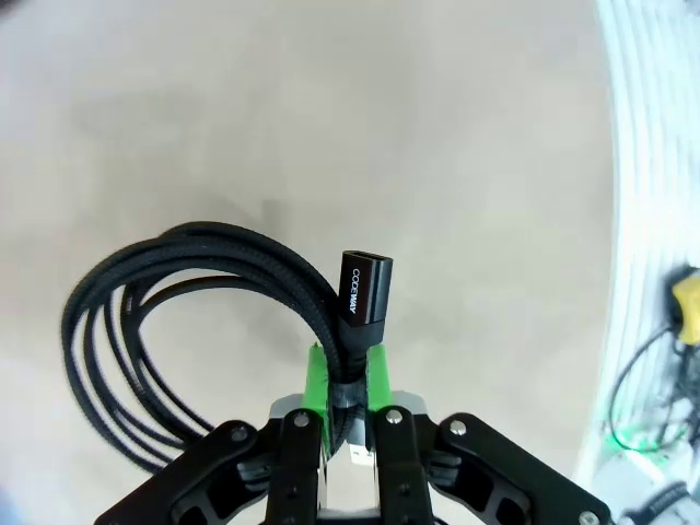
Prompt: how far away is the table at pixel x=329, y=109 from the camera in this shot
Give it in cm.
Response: Around 19.6 cm.

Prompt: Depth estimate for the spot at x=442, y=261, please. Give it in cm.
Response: The depth is 22.5 cm.

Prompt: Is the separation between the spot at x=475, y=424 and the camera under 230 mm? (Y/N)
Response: Y

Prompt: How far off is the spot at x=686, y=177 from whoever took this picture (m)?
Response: The spot at x=686, y=177 sits about 0.377 m away.

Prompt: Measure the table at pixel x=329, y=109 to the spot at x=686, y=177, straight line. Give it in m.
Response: I get 0.492 m.

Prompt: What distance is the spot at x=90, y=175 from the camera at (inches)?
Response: 7.6 in, roughly.

